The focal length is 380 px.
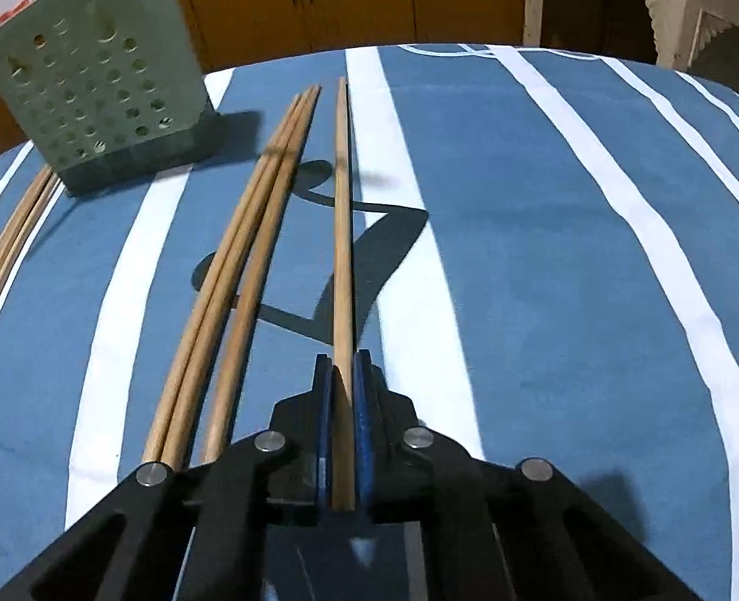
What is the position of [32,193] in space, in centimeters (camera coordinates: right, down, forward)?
(-28.4, -8.4, 22.2)

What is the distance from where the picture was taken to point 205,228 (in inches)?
7.03

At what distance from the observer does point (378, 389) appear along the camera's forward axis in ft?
0.33

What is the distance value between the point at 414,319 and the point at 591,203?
11.6cm

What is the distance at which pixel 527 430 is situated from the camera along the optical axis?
11.6 cm

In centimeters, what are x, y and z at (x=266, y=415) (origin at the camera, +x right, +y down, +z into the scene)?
(-3.5, 4.0, 12.6)

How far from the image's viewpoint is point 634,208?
167 millimetres

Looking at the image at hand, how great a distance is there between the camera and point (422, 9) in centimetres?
103.5

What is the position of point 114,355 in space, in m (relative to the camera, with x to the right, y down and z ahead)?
(-0.111, 0.027, 0.141)

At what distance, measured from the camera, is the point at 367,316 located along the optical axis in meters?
0.14

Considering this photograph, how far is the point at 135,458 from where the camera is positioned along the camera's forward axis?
0.384 ft

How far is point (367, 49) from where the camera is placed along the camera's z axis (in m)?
0.29

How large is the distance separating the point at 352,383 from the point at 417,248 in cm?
6.7

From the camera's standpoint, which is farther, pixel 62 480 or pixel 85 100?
pixel 85 100

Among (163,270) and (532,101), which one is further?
(532,101)

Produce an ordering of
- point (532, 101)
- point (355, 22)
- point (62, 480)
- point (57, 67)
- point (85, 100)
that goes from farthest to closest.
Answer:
point (355, 22), point (532, 101), point (85, 100), point (57, 67), point (62, 480)

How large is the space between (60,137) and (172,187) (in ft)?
0.32

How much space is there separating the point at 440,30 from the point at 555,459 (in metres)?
1.43

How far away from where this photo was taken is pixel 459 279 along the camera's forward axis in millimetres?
152

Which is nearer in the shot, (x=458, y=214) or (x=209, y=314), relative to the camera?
(x=209, y=314)

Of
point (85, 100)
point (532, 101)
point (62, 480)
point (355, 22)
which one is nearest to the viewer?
point (62, 480)

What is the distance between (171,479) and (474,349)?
0.350 feet

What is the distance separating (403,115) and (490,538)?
229 mm
